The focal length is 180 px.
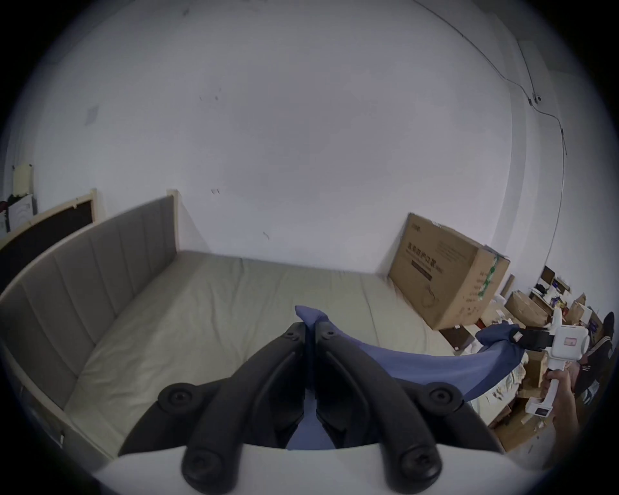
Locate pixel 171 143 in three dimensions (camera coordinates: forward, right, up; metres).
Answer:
(0.757, -0.812, 0.616)

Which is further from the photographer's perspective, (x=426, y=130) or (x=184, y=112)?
(x=426, y=130)

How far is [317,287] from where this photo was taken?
0.974m

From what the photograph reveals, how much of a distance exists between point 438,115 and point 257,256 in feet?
5.323

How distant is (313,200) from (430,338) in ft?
3.229

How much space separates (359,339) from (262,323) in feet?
1.302

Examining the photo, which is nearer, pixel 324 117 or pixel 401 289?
pixel 324 117

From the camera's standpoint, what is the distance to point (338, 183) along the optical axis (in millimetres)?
1014

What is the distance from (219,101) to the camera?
0.720 metres

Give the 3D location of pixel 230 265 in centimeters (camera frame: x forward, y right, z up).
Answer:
(99.1, -45.7, -9.6)

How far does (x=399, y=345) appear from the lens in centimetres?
66.2

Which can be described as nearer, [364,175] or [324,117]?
[324,117]

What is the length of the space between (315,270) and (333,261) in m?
0.144

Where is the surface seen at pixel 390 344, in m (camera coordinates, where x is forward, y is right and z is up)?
(0.662, 0.343, -0.411)

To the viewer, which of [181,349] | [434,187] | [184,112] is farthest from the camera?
[434,187]

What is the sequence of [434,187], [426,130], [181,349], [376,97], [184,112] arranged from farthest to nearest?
[434,187], [426,130], [376,97], [184,112], [181,349]

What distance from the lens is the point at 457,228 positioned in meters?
1.247

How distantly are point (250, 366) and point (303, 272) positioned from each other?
104.3cm

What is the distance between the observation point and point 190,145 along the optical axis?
792 millimetres

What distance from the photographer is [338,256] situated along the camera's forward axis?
47.25 inches

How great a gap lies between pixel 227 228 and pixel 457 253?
4.207ft

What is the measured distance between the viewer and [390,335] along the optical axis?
0.719 metres

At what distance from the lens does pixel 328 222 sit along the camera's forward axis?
1.100m
